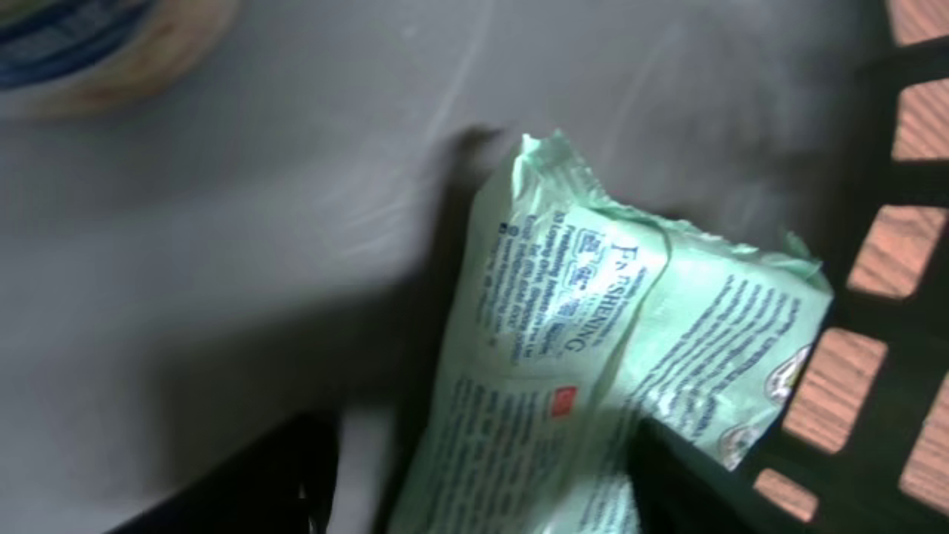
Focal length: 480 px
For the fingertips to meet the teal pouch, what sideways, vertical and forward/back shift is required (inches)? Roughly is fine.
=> right 1 in, then up 1 in, then back 0 in
